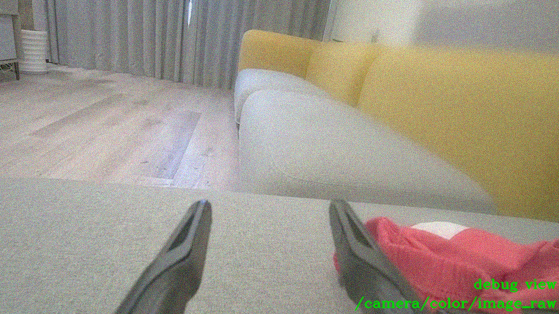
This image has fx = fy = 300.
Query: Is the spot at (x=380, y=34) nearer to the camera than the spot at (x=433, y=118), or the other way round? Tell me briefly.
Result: The spot at (x=433, y=118) is nearer.
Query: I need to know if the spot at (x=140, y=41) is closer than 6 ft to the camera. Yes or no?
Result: No
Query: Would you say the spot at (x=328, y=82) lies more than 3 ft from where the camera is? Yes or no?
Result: Yes
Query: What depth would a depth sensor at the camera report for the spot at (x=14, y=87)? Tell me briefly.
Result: 7 ft from the camera.
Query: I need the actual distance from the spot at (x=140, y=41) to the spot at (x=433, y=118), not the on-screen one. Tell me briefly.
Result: Roughly 10 ft.
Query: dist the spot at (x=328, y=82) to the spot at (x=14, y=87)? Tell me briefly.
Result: My estimate is 7 ft.
